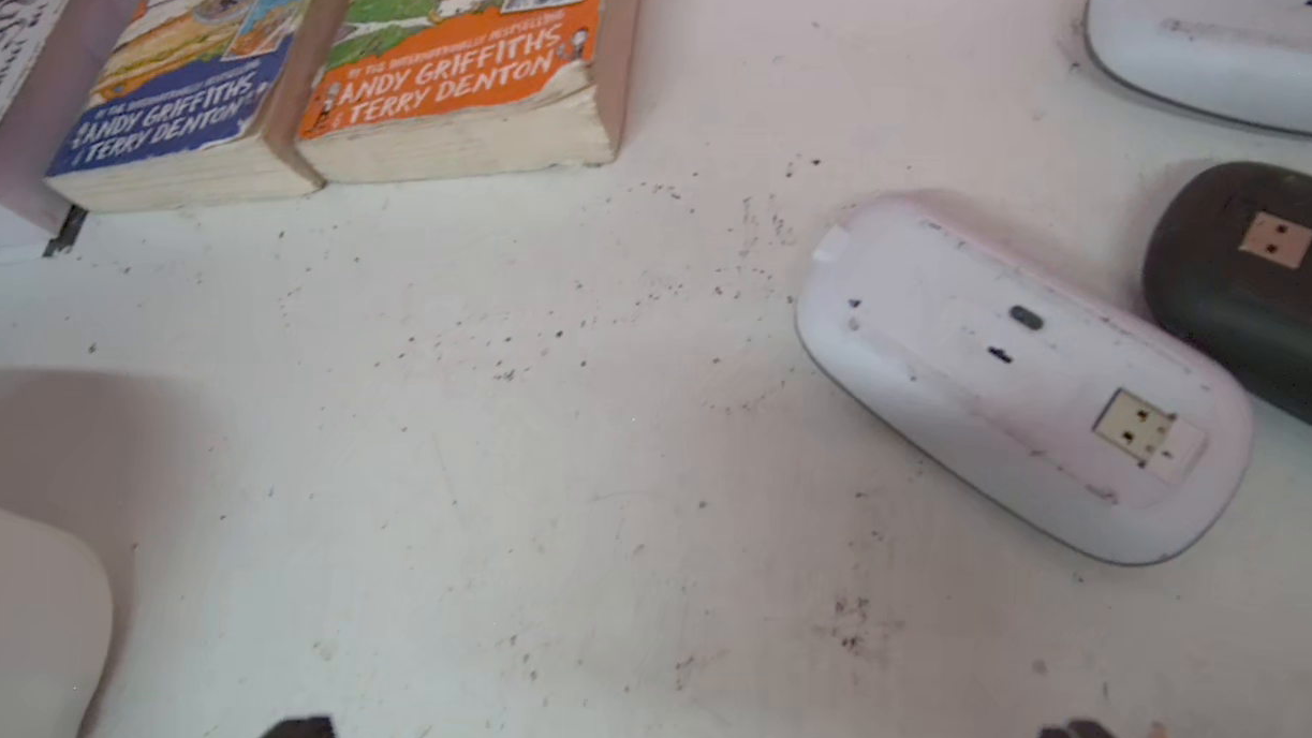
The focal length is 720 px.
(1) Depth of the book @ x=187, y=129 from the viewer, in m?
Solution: 0.292 m
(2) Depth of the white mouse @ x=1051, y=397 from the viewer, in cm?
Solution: 17.5 cm
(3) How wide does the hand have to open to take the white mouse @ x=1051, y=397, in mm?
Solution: 53 mm
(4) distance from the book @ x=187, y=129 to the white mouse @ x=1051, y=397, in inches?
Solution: 12.9 in
